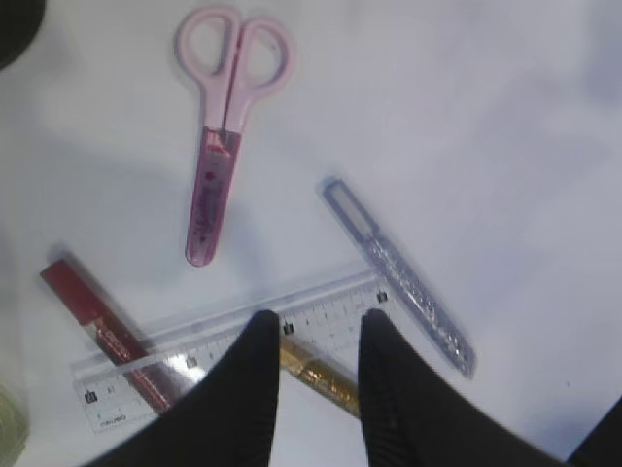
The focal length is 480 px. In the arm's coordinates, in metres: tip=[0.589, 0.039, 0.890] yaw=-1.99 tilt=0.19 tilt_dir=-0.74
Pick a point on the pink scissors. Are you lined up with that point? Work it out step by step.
Pink scissors: at (222, 127)
Spot straight below the gripper: (302, 234)
Gap right in the image ~ -0.039 m
Gap up in the image ~ 0.053 m
Image right, in the arm's axes = (cos(yaw), sin(yaw)) = (cos(-1.99), sin(-1.99)) = (-0.407, -0.913)
Image up, in the arm's axes = (-sin(yaw), cos(yaw)) = (0.913, -0.407)
Move = gap right * image right + gap up * image up = -0.039 * (-0.407, -0.913) + 0.053 * (0.913, -0.407) = (0.064, 0.014) m
Goal = tip + move = (0.589, 0.039) + (0.064, 0.014) = (0.653, 0.053) m
Distance to move = sqrt(0.064**2 + 0.014**2) = 0.066 m
Lined up (within 0.02 m)? 0.066 >= 0.02, so no
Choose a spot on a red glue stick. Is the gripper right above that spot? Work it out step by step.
Red glue stick: at (108, 332)
Spot straight below the gripper: (302, 234)
Gap right in the image ~ -0.094 m
Gap up in the image ~ -0.045 m
Image right, in the arm's axes = (cos(yaw), sin(yaw)) = (cos(-1.99), sin(-1.99)) = (-0.407, -0.913)
Image up, in the arm's axes = (-sin(yaw), cos(yaw)) = (0.913, -0.407)
Move = gap right * image right + gap up * image up = -0.094 * (-0.407, -0.913) + (-0.045) * (0.913, -0.407) = (-0.003, 0.104) m
Goal = tip + move = (0.589, 0.039) + (-0.003, 0.104) = (0.586, 0.143) m
Distance to move = sqrt((-0.003)**2 + 0.104**2) = 0.104 m
Lined up (within 0.02 m)? 0.104 >= 0.02, so no
